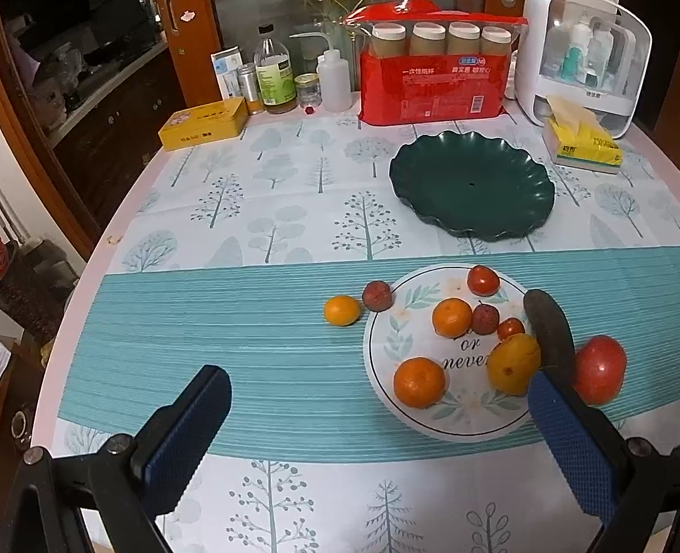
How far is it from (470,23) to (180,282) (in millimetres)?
620

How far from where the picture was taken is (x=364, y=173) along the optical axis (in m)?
0.53

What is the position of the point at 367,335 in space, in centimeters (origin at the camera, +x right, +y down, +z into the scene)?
(2.8, 6.1, 36.3)

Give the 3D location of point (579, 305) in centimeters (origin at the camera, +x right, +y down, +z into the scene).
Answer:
(27.8, 3.6, 34.6)

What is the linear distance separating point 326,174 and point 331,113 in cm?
22.0

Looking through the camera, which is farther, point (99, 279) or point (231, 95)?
point (231, 95)

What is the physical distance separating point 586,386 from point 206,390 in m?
0.30

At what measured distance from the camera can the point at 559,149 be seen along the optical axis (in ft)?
1.59

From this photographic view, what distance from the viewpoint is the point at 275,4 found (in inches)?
23.86

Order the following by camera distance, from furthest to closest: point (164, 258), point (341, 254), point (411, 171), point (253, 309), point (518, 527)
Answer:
point (411, 171)
point (164, 258)
point (341, 254)
point (253, 309)
point (518, 527)

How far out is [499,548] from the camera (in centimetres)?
21.3

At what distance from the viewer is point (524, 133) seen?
1.897 feet

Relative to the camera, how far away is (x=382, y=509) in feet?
0.84

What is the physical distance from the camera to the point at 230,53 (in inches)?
26.08

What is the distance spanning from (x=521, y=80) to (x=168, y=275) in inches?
28.80

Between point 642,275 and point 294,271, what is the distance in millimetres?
468

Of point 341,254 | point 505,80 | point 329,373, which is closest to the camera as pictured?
point 329,373

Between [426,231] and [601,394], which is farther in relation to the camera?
[426,231]

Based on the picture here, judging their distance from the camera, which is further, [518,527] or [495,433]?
[495,433]

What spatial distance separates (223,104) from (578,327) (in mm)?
765

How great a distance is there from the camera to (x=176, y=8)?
56.9cm

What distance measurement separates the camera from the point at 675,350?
279mm

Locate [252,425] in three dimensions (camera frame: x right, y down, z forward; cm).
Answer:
(-8.7, 14.4, 31.5)
